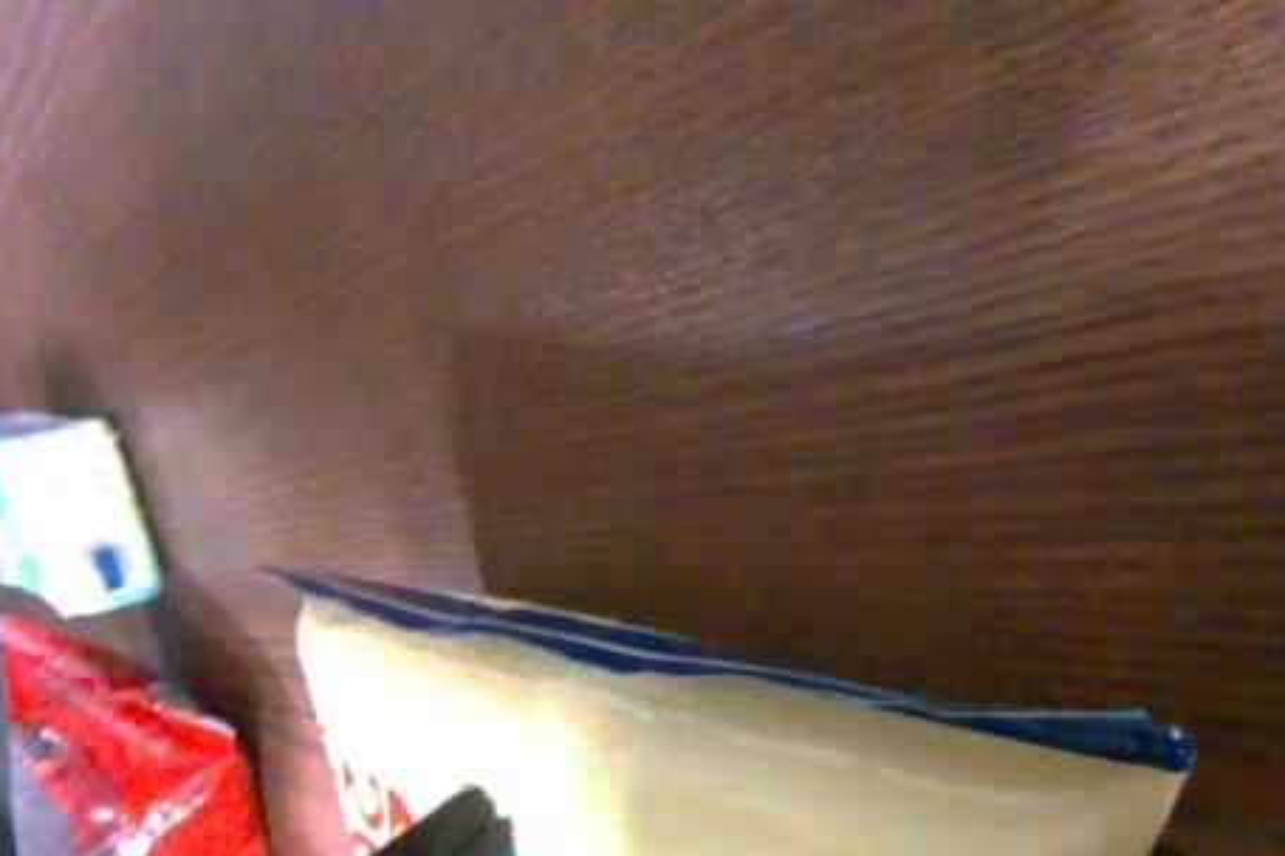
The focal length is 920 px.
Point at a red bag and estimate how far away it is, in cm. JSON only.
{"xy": [134, 815], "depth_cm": 24.6}
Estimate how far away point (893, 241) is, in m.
0.092
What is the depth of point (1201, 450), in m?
0.080
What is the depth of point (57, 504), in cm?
24.5
